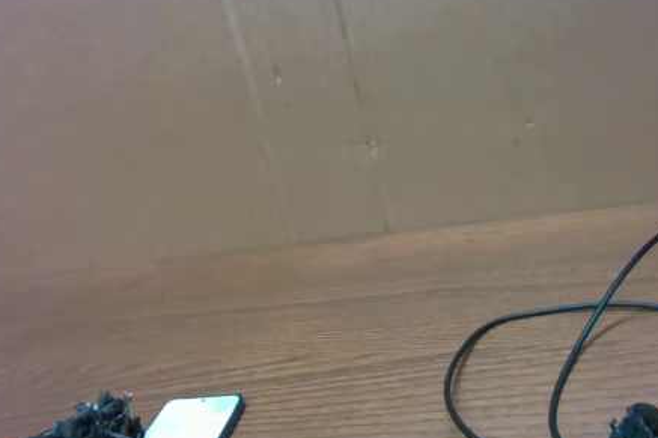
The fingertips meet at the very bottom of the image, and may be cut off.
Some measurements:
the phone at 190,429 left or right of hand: left
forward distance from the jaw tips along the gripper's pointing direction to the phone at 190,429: 214 millimeters
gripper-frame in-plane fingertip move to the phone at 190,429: left by 154 millimeters, then down by 217 millimeters
